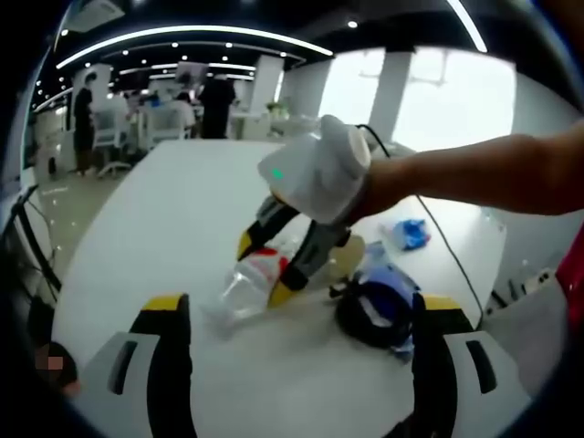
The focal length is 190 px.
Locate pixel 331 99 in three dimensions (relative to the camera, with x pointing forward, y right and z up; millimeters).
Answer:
(3863, 728, 2642)

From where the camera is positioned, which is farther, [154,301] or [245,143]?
[245,143]

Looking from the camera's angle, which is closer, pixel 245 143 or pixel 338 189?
pixel 338 189

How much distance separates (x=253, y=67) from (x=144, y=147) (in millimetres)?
4327

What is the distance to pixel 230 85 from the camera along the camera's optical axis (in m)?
2.023

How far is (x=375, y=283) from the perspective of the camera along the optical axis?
26.6 cm

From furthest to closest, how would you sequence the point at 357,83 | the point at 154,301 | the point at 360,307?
the point at 357,83 → the point at 360,307 → the point at 154,301

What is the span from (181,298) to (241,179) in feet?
1.588

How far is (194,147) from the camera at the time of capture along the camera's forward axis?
2.483 ft

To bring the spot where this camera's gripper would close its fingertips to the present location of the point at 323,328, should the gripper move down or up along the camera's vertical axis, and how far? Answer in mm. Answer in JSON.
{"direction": "down", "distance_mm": 90}

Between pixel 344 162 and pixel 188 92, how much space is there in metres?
3.113

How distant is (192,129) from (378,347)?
293.3cm

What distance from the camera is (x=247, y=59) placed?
448.4 centimetres

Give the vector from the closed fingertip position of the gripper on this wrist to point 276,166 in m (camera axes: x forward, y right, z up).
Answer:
(0.014, -0.014, 0.085)

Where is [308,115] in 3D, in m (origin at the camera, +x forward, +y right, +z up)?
(4.677, 0.235, 2.610)

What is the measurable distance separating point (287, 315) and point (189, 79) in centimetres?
343.2

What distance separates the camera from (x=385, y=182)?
17.7 centimetres

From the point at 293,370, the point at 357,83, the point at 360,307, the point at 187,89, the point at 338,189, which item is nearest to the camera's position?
the point at 338,189

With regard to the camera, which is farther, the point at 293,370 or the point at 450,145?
the point at 450,145

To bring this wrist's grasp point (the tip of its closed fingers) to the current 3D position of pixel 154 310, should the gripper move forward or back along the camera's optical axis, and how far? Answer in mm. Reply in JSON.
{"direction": "back", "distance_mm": 62}

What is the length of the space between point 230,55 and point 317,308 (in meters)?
6.629

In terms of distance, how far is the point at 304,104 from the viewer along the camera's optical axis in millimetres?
4840

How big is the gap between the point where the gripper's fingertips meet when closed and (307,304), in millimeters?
132

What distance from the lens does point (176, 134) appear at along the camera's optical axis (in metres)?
1.914

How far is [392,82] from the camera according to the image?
2.404 m

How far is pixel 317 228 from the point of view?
0.185m

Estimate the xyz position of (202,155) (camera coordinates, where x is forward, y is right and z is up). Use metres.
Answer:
(0.666, -0.383, 0.228)
